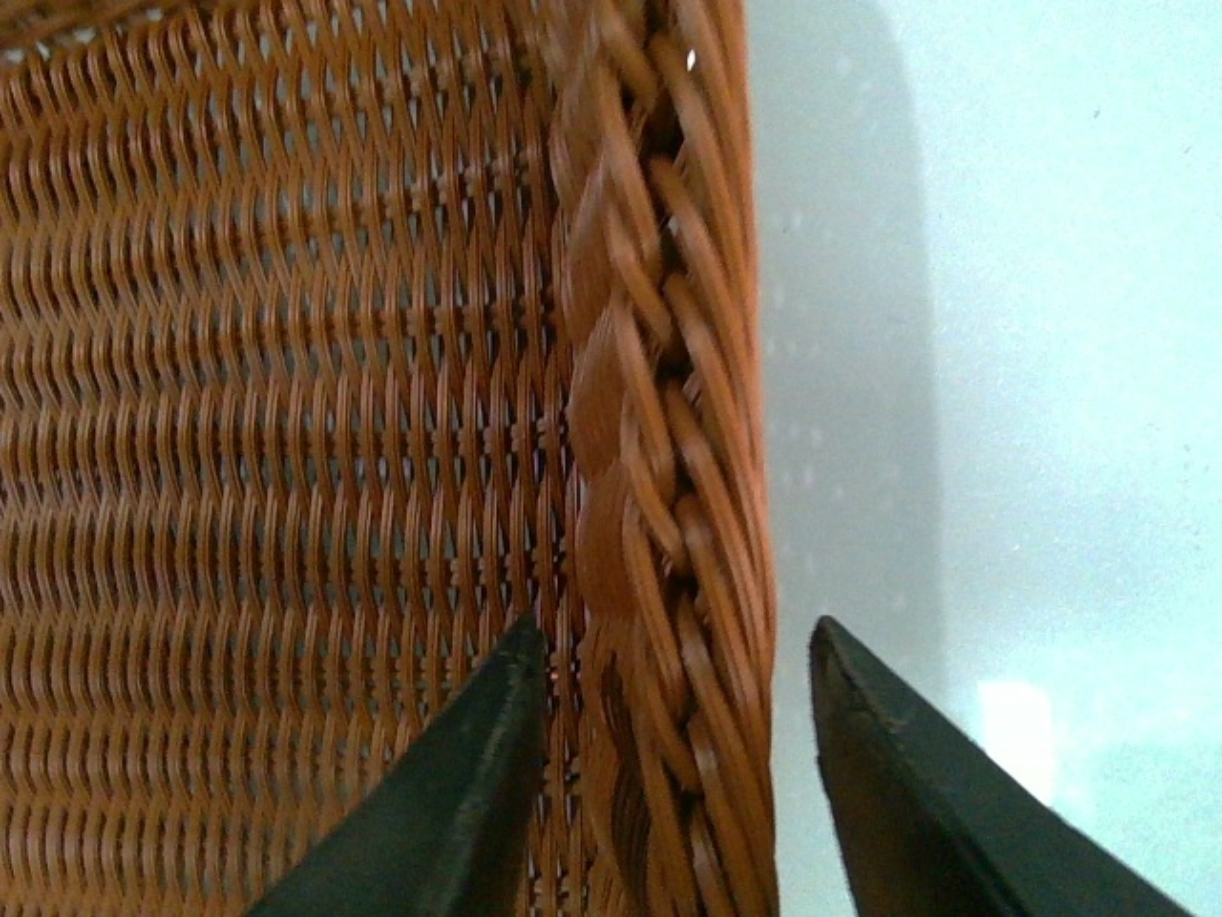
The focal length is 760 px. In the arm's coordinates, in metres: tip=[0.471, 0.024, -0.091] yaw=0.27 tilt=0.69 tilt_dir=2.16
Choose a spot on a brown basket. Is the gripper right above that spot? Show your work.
Brown basket: at (363, 272)
Spot straight below the gripper: (671, 638)
Offset right in the picture ≈ -0.065 m
Offset up in the picture ≈ 0.065 m
Picture right, in the arm's axes = (cos(yaw), sin(yaw)) = (cos(0.27), sin(0.27)) = (0.964, 0.267)
Picture up, in the arm's axes = (-sin(yaw), cos(yaw)) = (-0.267, 0.964)
Move = offset right × picture right + offset up × picture up = -0.065 × (0.964, 0.267) + 0.065 × (-0.267, 0.964) = (-0.080, 0.045) m
Goal = tip + move = (0.471, 0.024) + (-0.080, 0.045) = (0.391, 0.069) m
Distance to move = √((-0.080)² + 0.045²) = 0.092 m
Lined up (within 0.02 m)? 0.092 ≥ 0.02, so no
